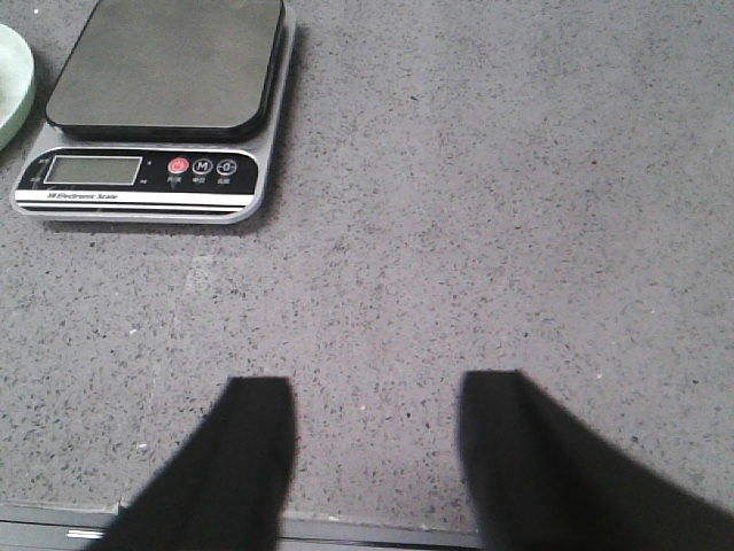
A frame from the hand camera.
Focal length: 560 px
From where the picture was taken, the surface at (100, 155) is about 34.3 centimetres away.
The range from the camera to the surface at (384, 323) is 29.9 centimetres.
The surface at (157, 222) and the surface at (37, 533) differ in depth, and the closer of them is the surface at (37, 533).
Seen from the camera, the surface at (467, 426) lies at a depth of 10.8 centimetres.
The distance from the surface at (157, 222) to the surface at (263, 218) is 6.0 centimetres.
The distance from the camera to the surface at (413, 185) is 35.1 centimetres.
